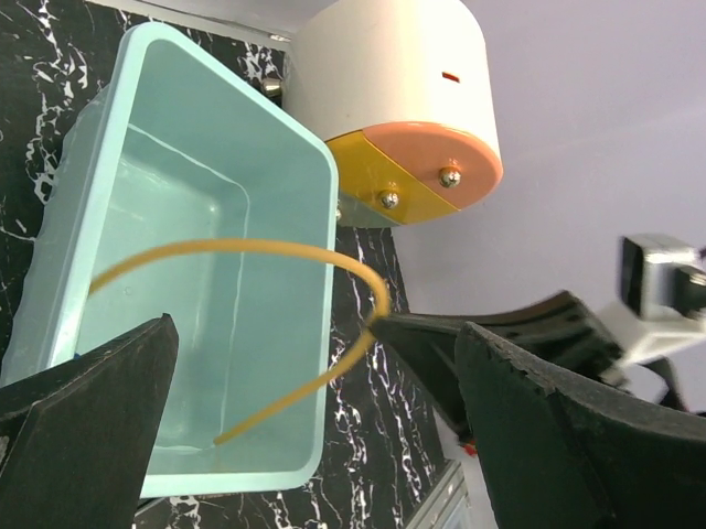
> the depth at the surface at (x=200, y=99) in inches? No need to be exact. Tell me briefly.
Roughly 14 inches.
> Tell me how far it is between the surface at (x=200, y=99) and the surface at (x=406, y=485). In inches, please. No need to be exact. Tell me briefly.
It comes to 25 inches.
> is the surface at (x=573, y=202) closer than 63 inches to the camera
Yes.
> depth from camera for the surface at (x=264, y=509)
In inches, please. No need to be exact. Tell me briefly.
It's about 19 inches away.
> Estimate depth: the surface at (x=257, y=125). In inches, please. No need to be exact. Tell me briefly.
It's about 16 inches away.
